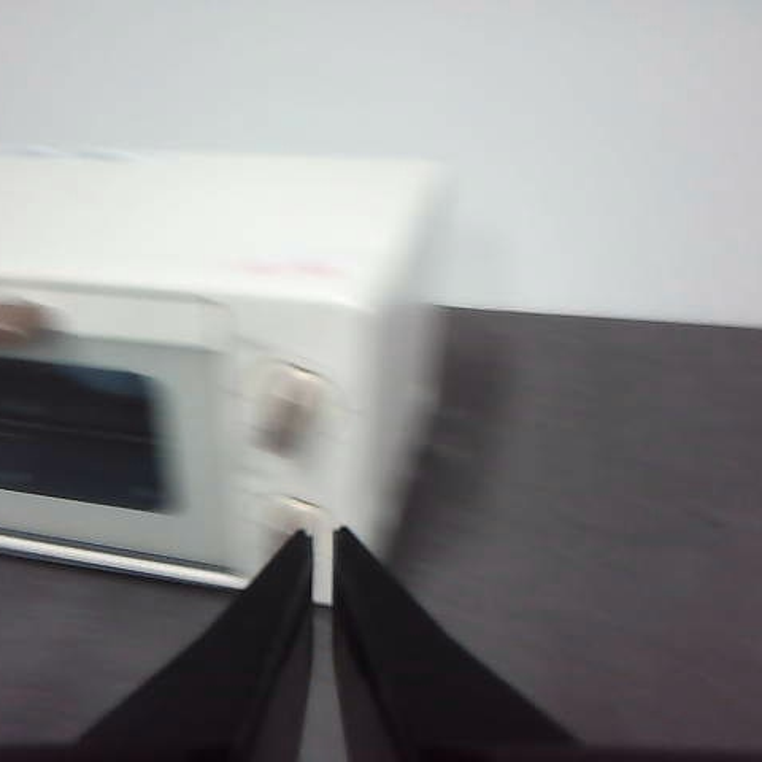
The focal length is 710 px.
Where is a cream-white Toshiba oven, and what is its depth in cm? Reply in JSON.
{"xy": [145, 364], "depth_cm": 32.0}
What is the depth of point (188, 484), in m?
0.35
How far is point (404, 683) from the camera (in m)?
0.07
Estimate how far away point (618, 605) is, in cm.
40.1
